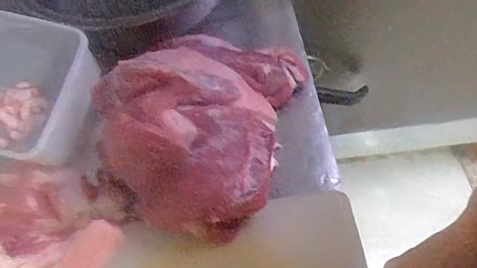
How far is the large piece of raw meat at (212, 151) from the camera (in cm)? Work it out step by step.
Endpoints: (93, 87), (303, 85)
Physical size ≈ 24.3 cm
Size in the image = √((303 − 93)² + (87 − 85)²) = 210 px
Focal length ≈ 460 px
Depth = focal length × physical size / size in the image = 460 × 24.3 / 210 = 53.2 cm
